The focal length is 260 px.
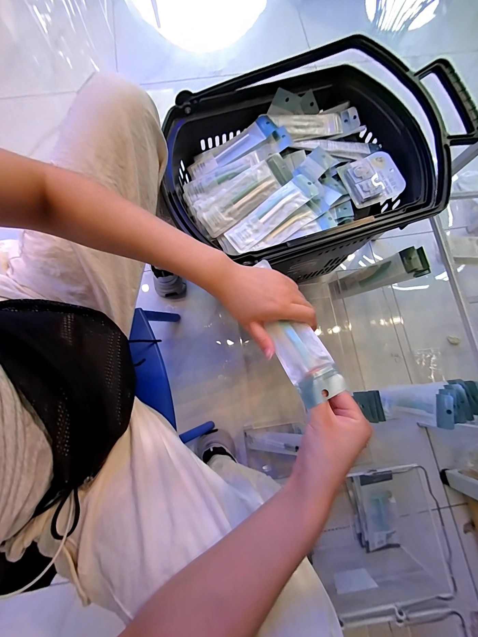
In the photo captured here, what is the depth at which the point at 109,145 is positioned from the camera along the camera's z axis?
34.6cm

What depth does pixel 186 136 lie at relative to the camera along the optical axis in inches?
20.46

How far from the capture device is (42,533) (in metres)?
0.307

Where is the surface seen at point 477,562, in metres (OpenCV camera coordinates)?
(0.587, 0.600, 0.638)

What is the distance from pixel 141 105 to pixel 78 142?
4.03 inches

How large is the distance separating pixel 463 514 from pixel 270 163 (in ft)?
3.143

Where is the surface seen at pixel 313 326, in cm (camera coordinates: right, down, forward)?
(8.7, 1.0, 30.3)

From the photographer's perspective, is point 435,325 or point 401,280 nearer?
point 401,280

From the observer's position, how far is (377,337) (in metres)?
0.781

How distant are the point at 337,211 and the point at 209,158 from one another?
283mm

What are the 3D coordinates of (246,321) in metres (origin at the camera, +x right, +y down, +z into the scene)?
(0.009, 0.003, 0.304)

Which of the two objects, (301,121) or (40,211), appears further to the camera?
(301,121)

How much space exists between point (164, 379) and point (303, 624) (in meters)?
0.373

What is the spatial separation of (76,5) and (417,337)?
2676 mm

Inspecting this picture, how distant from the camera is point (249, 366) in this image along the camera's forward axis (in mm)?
752

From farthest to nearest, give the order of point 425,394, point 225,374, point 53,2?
point 53,2 → point 225,374 → point 425,394

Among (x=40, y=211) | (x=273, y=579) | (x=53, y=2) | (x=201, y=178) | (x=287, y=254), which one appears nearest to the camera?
(x=273, y=579)

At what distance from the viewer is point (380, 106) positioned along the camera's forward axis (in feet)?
1.702

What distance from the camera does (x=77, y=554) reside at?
287 millimetres

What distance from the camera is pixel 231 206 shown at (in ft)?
1.615

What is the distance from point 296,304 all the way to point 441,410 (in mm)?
358

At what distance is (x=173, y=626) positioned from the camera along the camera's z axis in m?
0.212

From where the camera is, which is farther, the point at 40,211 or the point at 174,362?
the point at 174,362
